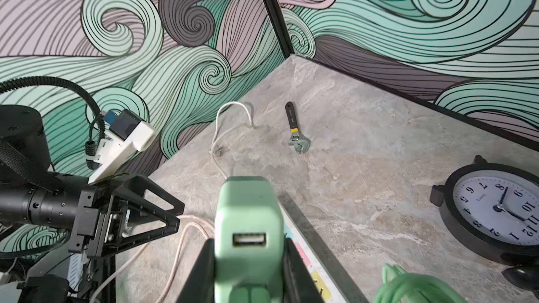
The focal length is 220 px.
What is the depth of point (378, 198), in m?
0.356
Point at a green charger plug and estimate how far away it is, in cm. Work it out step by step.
Location: (249, 218)
Endpoints: (214, 249), (283, 249)
Apparent span = 283 - 214 = 69 px
Actual span ≈ 2.5 cm
Depth = focal length * actual span / apparent span = 220 * 2.5 / 69 = 8.0 cm
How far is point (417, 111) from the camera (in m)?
0.414
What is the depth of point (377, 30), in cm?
44.0
